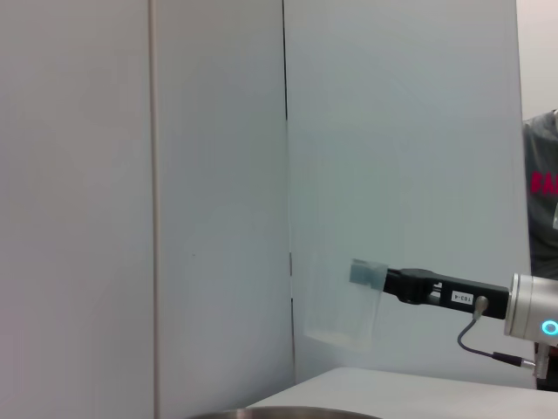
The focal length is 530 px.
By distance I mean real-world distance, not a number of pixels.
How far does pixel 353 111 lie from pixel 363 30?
0.140 meters

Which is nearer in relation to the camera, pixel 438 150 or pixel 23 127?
pixel 23 127

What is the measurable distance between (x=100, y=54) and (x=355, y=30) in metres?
0.523

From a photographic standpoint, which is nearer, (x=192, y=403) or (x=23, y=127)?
(x=23, y=127)

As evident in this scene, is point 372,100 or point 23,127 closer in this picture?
point 23,127

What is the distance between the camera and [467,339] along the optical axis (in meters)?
0.817

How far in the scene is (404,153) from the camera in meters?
0.880

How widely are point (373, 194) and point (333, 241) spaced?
10.7 centimetres

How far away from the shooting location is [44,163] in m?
0.484

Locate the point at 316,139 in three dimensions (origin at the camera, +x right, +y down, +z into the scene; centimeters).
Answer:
(7.7, -13.1, 95.4)

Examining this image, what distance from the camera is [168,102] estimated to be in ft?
2.134

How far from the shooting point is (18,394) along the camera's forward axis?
1.506 ft

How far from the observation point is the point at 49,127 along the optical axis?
19.32 inches

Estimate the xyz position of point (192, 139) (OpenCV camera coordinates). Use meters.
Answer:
(-0.105, -0.094, 0.691)

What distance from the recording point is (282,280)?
3.028 feet

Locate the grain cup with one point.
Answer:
(342, 301)

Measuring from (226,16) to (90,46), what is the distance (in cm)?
30.8

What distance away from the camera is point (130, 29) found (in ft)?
1.957
